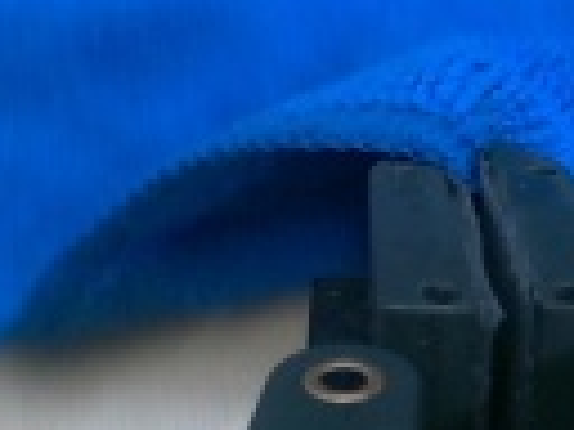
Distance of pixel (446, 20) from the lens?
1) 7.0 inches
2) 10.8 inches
1)
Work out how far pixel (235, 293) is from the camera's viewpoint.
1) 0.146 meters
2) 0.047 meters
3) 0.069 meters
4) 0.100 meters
1)
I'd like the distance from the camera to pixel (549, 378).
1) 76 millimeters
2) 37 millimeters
1)
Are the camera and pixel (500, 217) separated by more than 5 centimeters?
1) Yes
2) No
1)
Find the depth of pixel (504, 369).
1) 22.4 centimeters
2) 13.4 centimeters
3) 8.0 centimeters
3)
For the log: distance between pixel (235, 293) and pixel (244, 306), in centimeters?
0.5 centimeters
